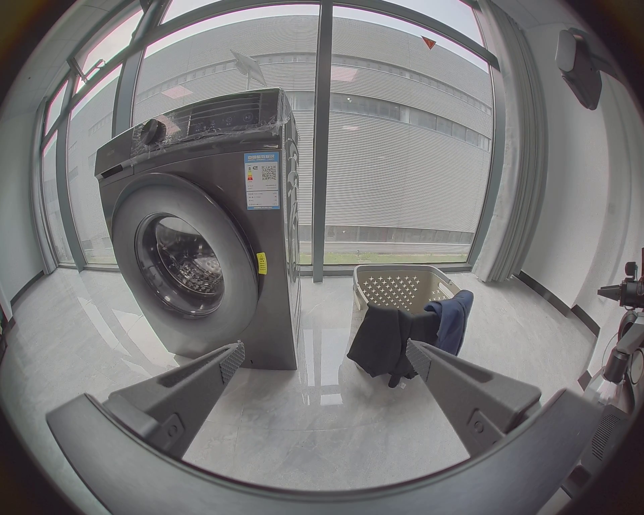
(1) State how much farther from the camera the spot at [402, 182] is than the spot at [290, 204]. Report lengths in millimetres. No need to be exact. Just the number.
Solution: 657
(2) State how much farther from the camera the spot at [309, 338] is than the spot at [190, 234]. Report lengths in millimetres. No need to be exact. Just the number.
Solution: 383
(3) State how much farther from the camera the spot at [297, 367] is than the spot at [222, 261]. Report lengths in millimetres. No need to be exact. Just the number.
Solution: 236
(4) How much distance separates the camera from the spot at [251, 297]? Report lengths in millimetres. No need to be exact. Just the number.
Solution: 373
(5) Based on this photo, what's the distance between the spot at [309, 338] and the spot at [297, 367]? Report lengths in millimetres. No need to be exact. Just the number.
Solution: 181
(6) If I drew a straight line from the spot at [290, 204] to the spot at [402, 182], how long would it be? Report lengths in millimetres. No need to be exact. Just the number.
Solution: 986
